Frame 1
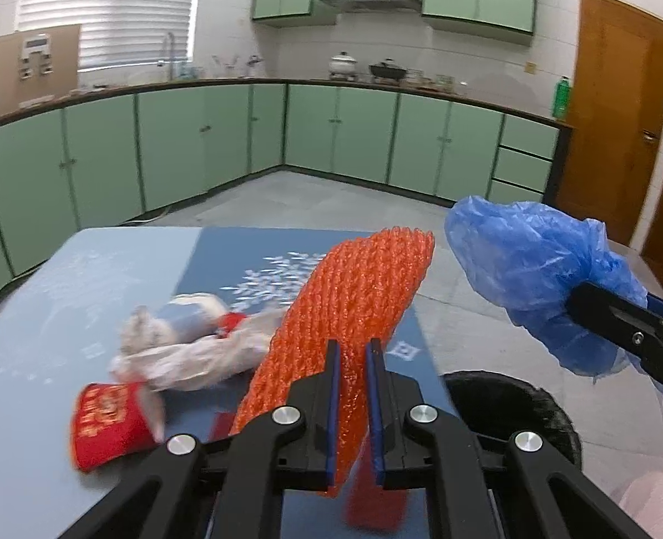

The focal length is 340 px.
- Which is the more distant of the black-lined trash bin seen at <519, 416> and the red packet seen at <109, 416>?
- The more distant is the black-lined trash bin.
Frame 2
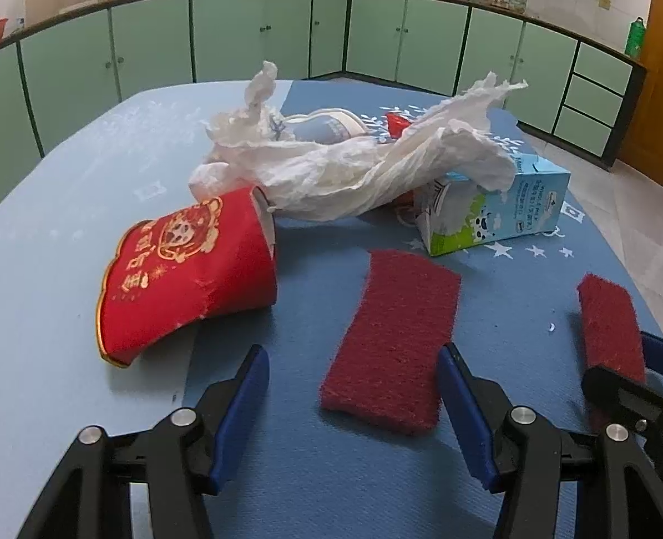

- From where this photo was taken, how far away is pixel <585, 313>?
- The depth is 0.136 metres.
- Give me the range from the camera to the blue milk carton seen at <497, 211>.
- The depth is 0.195 metres.
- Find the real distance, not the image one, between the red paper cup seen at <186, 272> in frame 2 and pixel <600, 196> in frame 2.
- About 1.912 metres, straight-line.
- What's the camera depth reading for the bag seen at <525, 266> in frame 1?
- Estimated at 0.133 metres.
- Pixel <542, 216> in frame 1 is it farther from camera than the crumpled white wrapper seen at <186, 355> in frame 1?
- no
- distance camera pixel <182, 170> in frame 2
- Roughly 0.251 metres.
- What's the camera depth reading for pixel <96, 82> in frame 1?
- It's roughly 1.274 metres from the lens.
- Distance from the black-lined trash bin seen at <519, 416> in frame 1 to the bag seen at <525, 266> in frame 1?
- Approximately 0.586 metres.
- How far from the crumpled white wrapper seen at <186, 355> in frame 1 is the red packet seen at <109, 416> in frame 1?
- 0.086 metres
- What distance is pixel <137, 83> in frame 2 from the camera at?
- Approximately 1.226 metres.
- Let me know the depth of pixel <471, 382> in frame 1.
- Approximately 0.572 metres.
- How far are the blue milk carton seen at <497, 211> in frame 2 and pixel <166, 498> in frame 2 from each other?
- Around 0.216 metres.
